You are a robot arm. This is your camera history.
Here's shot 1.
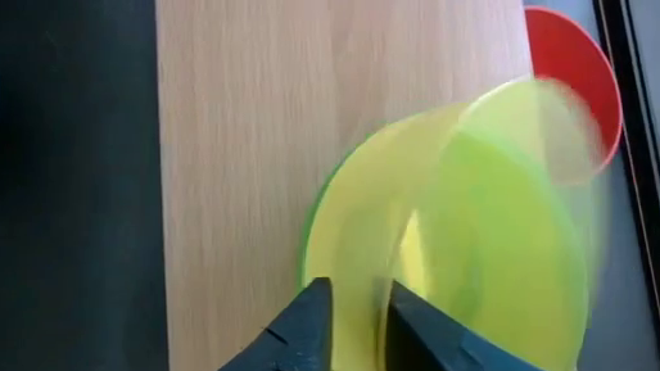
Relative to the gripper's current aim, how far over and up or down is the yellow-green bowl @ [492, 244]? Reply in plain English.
Pointing the fingers straight at the yellow-green bowl @ [492, 244] calls for a shift of 4.5 cm to the right and 0.4 cm up.
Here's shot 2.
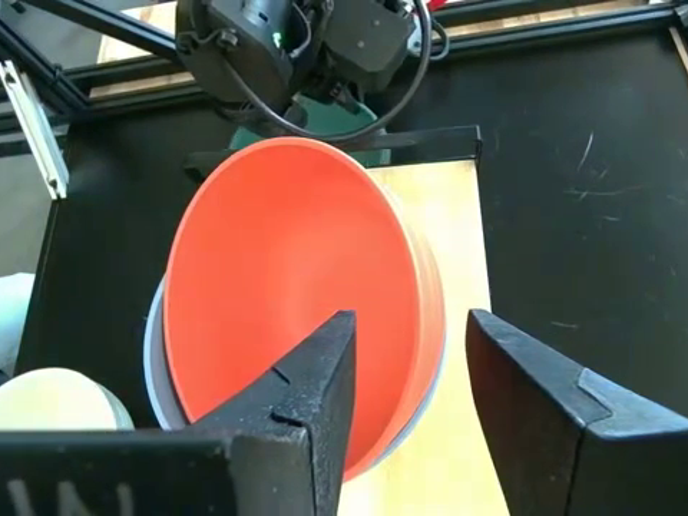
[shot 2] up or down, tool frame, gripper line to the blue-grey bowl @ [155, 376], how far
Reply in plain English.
Looking through the wrist camera, the vertical separation between the gripper's forward line and the blue-grey bowl @ [155, 376] is 7.5 cm down.
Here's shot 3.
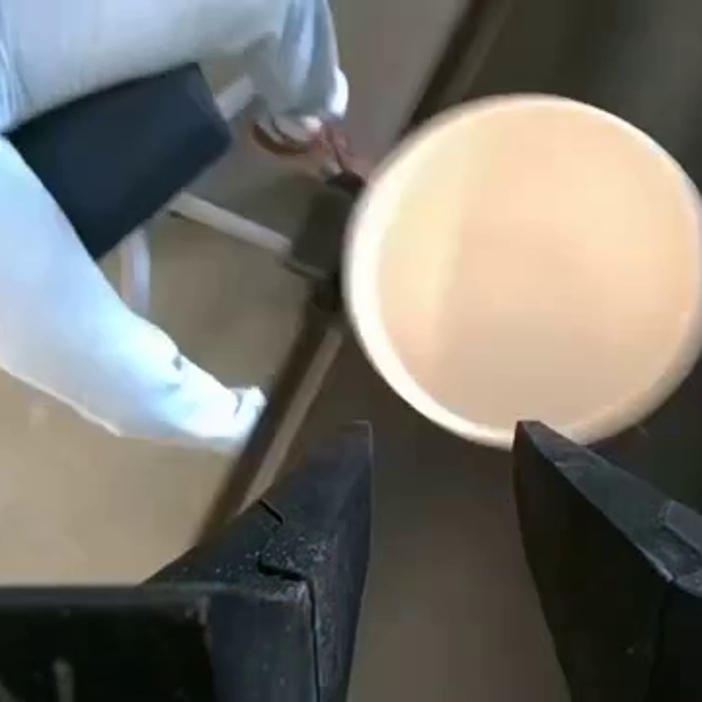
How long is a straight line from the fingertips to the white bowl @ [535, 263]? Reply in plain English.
The distance from the fingertips to the white bowl @ [535, 263] is 23.0 cm.
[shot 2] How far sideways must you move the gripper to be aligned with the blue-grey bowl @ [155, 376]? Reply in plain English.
The lateral offset of the blue-grey bowl @ [155, 376] from the gripper fingertips is 11.7 cm to the left.
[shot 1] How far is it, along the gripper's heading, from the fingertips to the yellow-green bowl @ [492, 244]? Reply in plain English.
The yellow-green bowl @ [492, 244] lies ahead of the gripper tips, along the gripper axis, by 3.2 cm.
